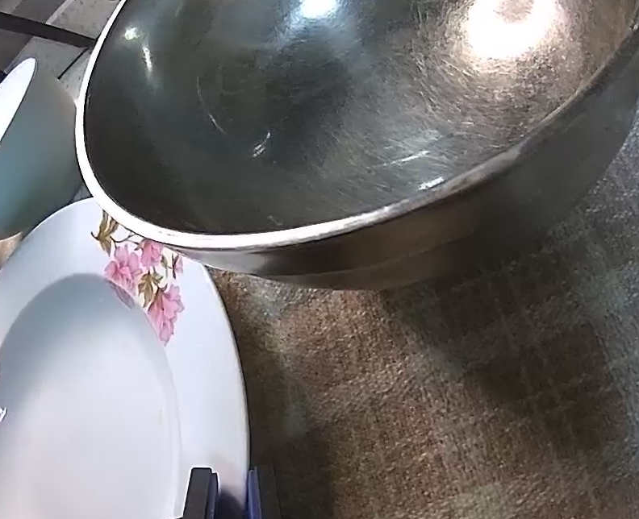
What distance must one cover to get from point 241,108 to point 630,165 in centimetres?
10.9

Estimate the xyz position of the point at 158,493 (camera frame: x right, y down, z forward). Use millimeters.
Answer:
(-51, 75, 141)

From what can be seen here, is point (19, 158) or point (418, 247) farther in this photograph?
point (19, 158)

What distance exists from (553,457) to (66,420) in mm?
177

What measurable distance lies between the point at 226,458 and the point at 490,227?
0.275ft

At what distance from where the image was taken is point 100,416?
0.546 feet

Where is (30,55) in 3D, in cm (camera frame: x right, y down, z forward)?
(-25.3, -20.5, 38.2)

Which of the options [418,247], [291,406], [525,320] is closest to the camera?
[418,247]

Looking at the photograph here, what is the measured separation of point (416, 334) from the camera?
0.133 m

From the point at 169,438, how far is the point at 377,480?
6.6 centimetres

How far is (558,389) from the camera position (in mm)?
110

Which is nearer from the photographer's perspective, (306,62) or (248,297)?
(306,62)

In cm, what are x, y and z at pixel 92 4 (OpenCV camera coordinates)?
(-18.5, -23.7, 37.0)

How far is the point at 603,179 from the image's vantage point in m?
0.122

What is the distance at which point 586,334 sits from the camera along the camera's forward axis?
111 mm

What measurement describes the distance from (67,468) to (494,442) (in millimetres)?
161

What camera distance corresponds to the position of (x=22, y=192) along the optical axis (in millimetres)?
210

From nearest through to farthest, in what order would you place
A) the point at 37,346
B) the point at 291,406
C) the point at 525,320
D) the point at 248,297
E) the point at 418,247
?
the point at 418,247 → the point at 525,320 → the point at 291,406 → the point at 248,297 → the point at 37,346

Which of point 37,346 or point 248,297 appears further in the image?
point 37,346

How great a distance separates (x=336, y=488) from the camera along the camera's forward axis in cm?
12.7

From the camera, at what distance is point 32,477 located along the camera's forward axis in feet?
0.587

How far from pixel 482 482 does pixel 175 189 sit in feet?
0.336

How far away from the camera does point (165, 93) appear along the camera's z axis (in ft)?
0.435
